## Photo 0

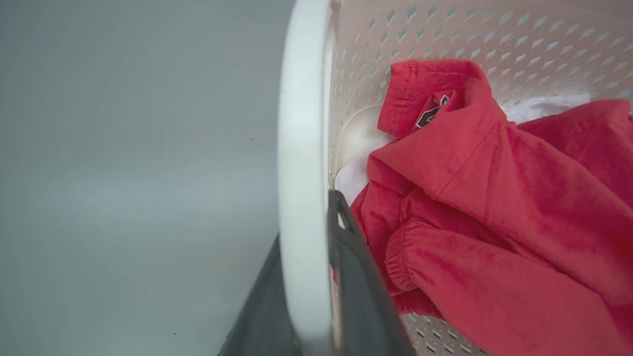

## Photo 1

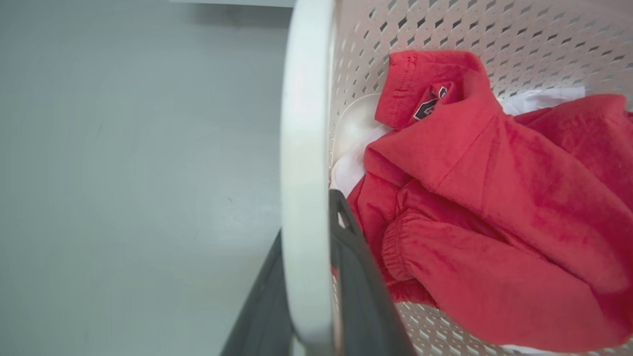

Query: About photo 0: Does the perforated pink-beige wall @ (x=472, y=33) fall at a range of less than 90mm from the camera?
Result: No
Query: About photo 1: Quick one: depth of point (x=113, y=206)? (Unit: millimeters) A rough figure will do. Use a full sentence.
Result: Point (x=113, y=206) has a depth from the camera of 215mm.
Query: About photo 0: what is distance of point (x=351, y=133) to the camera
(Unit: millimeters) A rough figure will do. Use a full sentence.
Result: Point (x=351, y=133) lies at roughly 209mm from the camera.
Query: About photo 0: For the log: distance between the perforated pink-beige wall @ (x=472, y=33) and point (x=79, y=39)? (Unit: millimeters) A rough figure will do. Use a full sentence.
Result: As the crow flies, the perforated pink-beige wall @ (x=472, y=33) to point (x=79, y=39) is 516mm.
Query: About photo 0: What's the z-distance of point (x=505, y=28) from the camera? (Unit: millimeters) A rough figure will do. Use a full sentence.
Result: The distance between the lens and point (x=505, y=28) is 154mm.
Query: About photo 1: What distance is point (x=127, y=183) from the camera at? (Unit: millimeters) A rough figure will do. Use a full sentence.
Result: Along the camera's viewing axis, point (x=127, y=183) is 219mm out.
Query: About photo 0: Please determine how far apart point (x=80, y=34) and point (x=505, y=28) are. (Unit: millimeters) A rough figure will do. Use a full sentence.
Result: distance from point (x=80, y=34) to point (x=505, y=28) is roughly 537mm
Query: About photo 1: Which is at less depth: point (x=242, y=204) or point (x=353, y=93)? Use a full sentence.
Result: Weighing point (x=242, y=204) against point (x=353, y=93) for camera distance, the nearer is point (x=353, y=93).
